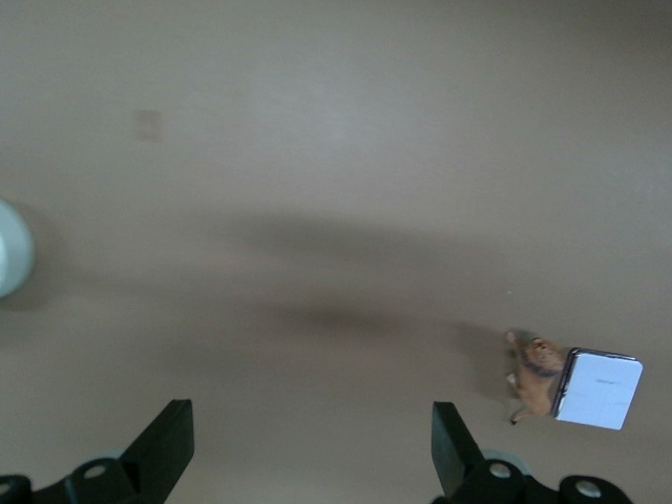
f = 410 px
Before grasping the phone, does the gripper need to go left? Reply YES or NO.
NO

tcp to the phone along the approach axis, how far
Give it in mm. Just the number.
271

